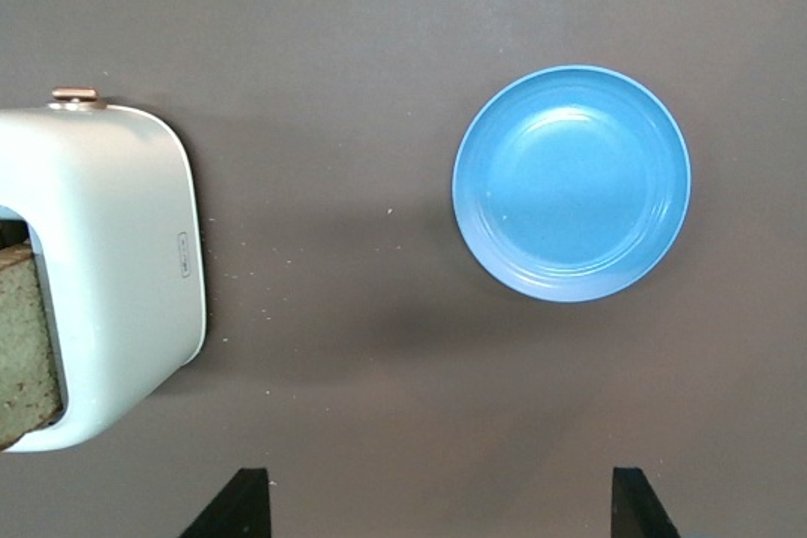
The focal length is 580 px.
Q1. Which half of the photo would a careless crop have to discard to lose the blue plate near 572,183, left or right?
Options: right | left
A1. right

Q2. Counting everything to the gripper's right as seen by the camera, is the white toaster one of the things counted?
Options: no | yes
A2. no

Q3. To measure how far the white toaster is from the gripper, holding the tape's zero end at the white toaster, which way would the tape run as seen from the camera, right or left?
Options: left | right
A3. right

